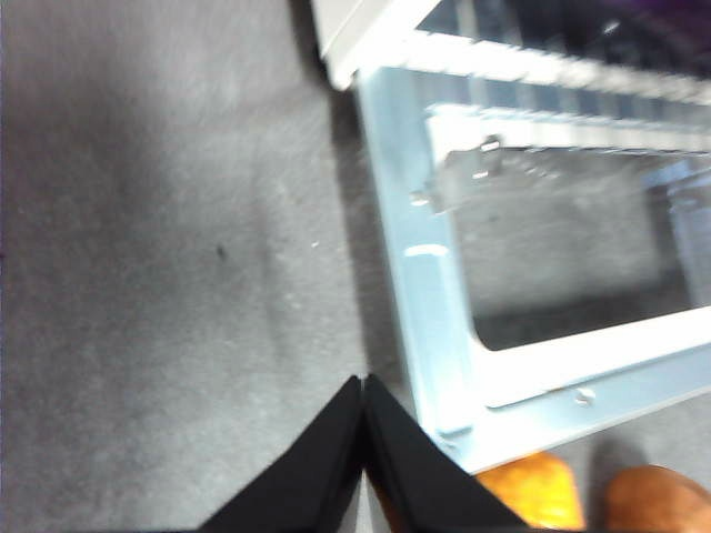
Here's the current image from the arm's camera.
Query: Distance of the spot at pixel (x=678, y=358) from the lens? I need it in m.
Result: 0.258 metres
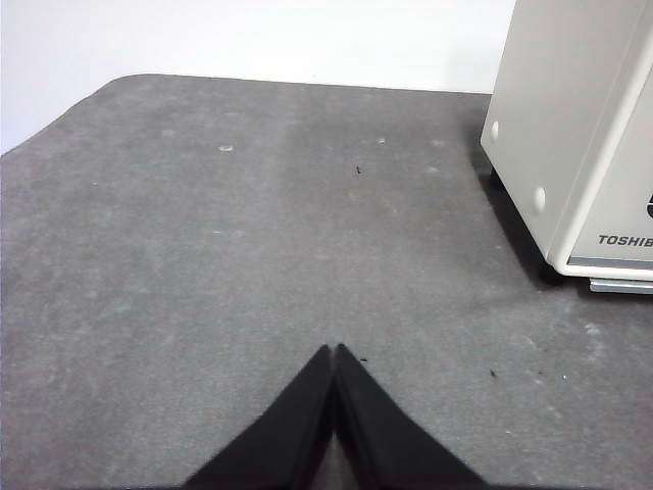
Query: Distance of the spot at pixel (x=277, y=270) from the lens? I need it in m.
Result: 0.335 metres
